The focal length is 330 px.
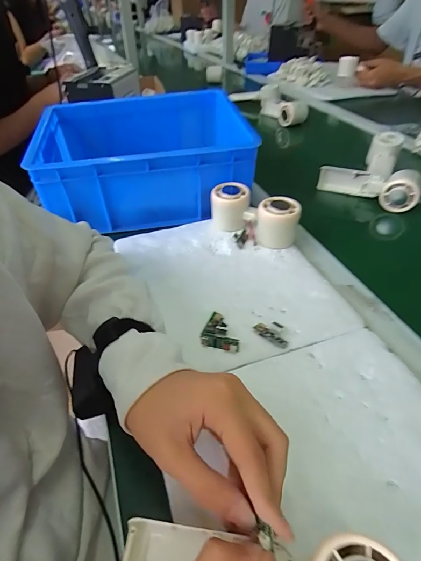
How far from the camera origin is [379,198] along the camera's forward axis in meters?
0.584

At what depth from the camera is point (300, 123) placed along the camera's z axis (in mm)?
905

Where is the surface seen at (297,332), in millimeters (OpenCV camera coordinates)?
(95, 58, 370)

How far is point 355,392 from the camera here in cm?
31.7

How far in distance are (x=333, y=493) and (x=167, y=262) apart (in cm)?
31.8

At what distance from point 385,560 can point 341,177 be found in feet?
1.858

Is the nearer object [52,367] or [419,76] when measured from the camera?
[52,367]

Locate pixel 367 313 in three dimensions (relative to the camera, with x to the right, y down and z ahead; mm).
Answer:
(188, 39, 408)

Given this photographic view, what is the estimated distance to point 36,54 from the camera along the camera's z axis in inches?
68.23

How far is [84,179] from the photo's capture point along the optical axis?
1.527ft

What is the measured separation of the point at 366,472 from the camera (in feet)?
0.874

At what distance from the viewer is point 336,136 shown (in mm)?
933

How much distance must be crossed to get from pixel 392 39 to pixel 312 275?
133.6 cm

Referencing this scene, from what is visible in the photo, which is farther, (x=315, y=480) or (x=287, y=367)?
(x=287, y=367)

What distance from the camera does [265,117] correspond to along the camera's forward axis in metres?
0.984

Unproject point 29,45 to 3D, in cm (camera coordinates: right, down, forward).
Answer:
(-90.7, -117.8, 165.0)

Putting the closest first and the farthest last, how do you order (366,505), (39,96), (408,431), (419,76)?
(366,505) → (408,431) → (39,96) → (419,76)

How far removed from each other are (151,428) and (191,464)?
0.035m

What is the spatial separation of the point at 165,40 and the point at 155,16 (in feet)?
0.626

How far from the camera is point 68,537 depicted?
29.5cm

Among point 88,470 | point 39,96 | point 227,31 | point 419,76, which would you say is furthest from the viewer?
point 227,31

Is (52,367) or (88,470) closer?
(52,367)

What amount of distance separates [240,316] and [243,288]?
0.155ft
